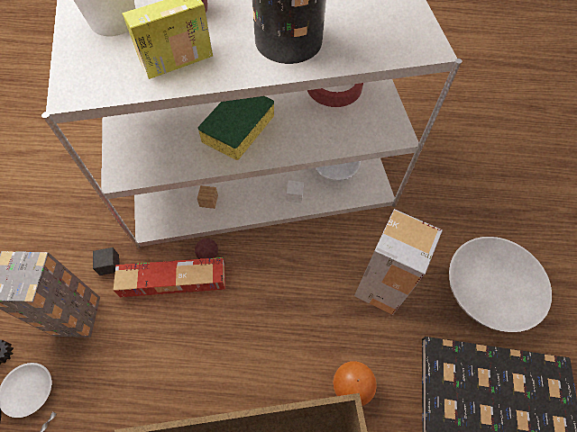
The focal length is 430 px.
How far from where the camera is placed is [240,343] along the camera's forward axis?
2.421 ft

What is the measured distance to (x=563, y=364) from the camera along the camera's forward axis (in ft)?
2.321

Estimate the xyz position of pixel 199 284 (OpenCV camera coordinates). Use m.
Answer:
(-0.154, 0.119, 0.752)

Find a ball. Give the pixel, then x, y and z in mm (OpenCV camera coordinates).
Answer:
[206,248], at (-148, 59, 776)

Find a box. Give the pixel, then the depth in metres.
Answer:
[169,277], 0.752 metres

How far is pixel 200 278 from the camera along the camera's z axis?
752 mm

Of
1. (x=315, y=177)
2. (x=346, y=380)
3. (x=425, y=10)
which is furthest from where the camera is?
(x=315, y=177)

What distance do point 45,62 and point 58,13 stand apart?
21.76 inches

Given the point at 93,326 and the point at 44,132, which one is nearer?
the point at 93,326

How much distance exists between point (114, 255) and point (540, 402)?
750 millimetres

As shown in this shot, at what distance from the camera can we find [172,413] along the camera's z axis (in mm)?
684

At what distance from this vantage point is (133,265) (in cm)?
76.3

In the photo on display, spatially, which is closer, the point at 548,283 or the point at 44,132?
the point at 548,283

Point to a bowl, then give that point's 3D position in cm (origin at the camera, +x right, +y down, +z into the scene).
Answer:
[499,284], at (38.5, 12.5, 79.0)

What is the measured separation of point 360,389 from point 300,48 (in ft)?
1.601

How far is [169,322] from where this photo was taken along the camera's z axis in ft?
2.472

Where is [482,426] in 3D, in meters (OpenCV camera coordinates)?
(0.297, 0.321, 0.663)

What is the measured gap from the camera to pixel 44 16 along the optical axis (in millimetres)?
1136

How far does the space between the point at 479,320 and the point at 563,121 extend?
567mm

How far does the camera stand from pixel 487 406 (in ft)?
2.218
